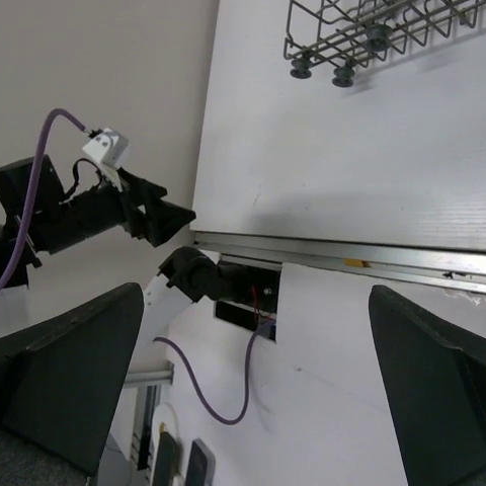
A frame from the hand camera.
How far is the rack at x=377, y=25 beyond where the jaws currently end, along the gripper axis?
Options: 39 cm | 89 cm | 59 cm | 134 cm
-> 39 cm
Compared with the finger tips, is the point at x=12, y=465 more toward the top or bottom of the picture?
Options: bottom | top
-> bottom
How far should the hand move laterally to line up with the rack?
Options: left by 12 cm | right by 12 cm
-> right by 12 cm
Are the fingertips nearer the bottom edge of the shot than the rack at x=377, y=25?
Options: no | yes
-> yes
